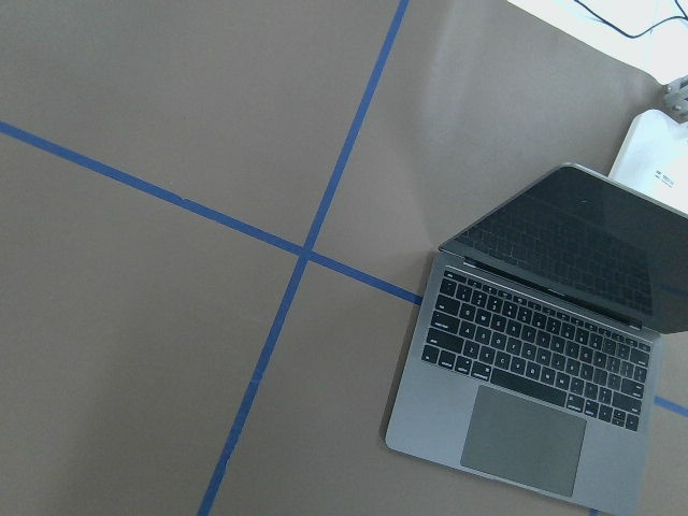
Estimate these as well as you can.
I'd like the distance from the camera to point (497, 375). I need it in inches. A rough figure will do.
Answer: It's about 21 in away.
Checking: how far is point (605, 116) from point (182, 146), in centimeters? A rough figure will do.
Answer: Somewhere around 52 cm.
